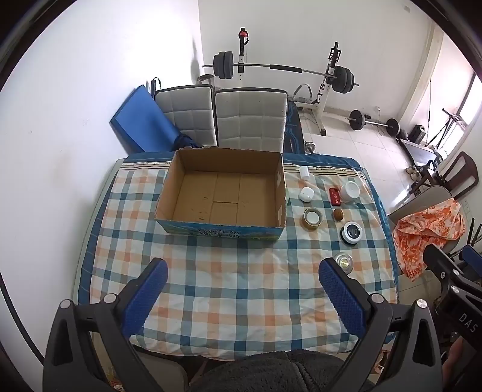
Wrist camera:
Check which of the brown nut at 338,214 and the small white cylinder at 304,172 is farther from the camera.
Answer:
the small white cylinder
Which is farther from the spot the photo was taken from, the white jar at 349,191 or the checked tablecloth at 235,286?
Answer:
the white jar
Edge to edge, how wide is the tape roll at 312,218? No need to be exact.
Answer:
about 6cm
